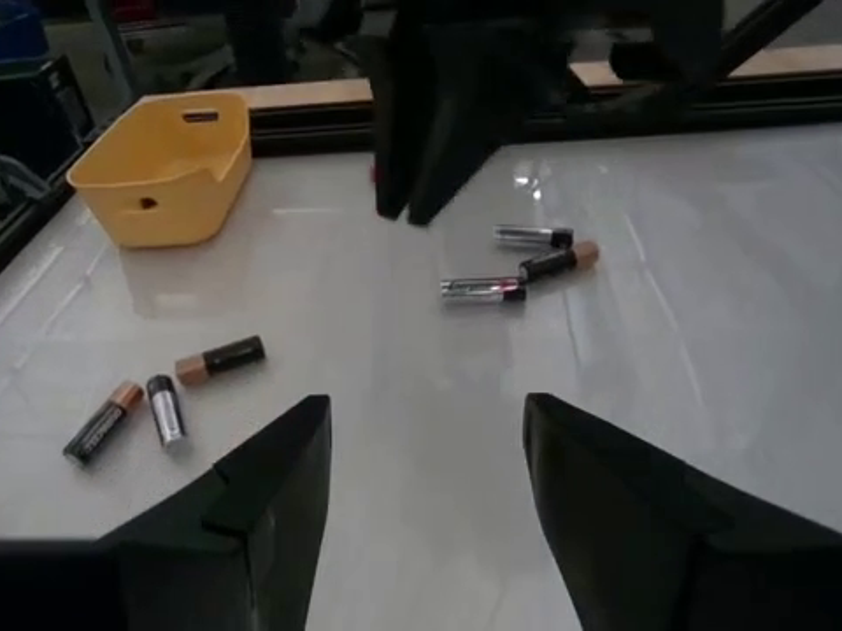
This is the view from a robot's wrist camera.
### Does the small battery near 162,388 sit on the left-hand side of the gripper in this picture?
Yes.

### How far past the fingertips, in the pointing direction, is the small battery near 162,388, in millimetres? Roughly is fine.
175 millimeters.

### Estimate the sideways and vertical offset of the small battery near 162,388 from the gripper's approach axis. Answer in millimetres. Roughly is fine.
123 millimeters to the left, 81 millimeters down.

